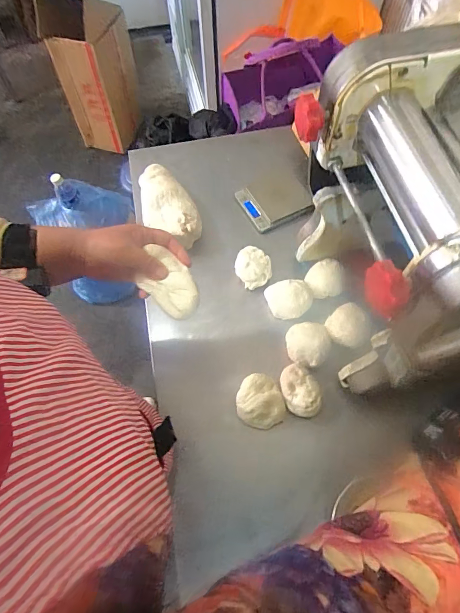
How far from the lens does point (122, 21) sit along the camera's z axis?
1526 millimetres

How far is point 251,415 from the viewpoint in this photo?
1.742ft

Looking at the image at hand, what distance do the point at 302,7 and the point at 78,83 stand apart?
103.1cm

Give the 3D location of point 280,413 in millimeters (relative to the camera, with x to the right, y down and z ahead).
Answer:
(73, 155, 540)

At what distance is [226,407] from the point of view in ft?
1.844

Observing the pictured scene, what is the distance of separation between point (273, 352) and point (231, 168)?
1.394 ft

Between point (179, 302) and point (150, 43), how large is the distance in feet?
8.083

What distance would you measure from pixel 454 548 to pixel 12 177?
7.432 feet

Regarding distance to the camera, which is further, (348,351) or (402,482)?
(348,351)

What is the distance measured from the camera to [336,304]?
23.98 inches

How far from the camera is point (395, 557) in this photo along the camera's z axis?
23.5 cm

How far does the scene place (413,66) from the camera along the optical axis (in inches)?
13.92

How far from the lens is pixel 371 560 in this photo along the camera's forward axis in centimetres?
23.7

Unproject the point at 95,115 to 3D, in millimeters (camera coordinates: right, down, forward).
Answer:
(-624, -891, 1746)

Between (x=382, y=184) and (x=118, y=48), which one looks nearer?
(x=382, y=184)

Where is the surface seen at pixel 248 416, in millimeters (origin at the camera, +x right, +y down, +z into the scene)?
(26, 157, 532)

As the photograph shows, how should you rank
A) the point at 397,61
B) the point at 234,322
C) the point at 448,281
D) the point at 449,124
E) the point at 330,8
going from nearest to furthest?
the point at 448,281
the point at 397,61
the point at 449,124
the point at 234,322
the point at 330,8

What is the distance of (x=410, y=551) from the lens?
0.777 feet

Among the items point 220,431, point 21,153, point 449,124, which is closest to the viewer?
point 449,124

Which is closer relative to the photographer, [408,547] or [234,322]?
[408,547]

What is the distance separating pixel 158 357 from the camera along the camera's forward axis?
0.598m

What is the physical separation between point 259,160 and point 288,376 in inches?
18.88

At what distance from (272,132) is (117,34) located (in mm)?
1170
